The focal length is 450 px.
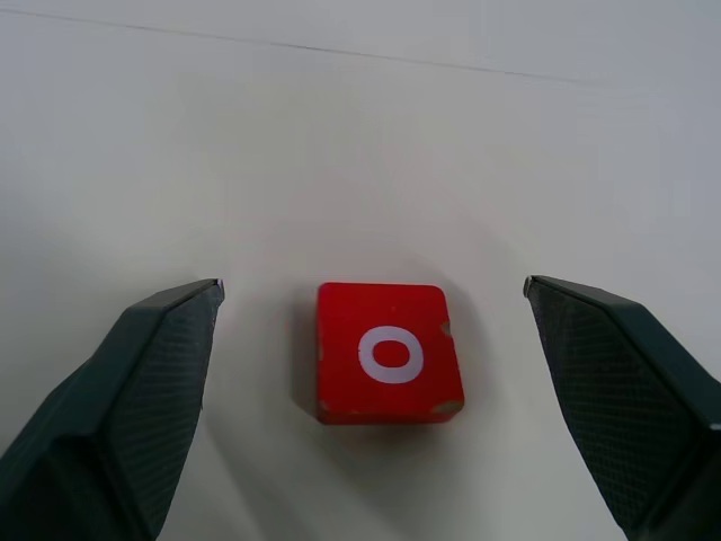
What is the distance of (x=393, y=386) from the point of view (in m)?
0.091

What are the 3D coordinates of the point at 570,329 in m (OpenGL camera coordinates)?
(0.040, -0.011, -0.082)

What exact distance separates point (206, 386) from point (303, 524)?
34 mm

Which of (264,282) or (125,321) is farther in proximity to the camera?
(264,282)

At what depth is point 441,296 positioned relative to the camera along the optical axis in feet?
0.344

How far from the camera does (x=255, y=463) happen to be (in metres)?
0.090

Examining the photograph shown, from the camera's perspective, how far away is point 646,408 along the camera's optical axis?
61 mm

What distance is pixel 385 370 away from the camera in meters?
0.093

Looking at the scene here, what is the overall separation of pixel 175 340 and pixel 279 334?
36mm

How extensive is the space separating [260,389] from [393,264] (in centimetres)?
4.8

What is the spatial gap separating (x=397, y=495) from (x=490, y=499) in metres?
0.020

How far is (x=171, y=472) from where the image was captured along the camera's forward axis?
72 millimetres

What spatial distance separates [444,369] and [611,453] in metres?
0.034

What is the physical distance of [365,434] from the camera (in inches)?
3.82

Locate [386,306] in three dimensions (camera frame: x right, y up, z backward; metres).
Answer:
(0.008, -0.008, -0.102)

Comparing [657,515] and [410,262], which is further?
[410,262]

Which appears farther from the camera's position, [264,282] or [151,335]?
[264,282]

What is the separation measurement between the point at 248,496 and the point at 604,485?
64mm

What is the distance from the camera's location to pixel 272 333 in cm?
10.6

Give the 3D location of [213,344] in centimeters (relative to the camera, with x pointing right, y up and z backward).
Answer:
(-3.2, -1.7, -10.0)

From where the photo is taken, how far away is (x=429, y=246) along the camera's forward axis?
0.125 meters
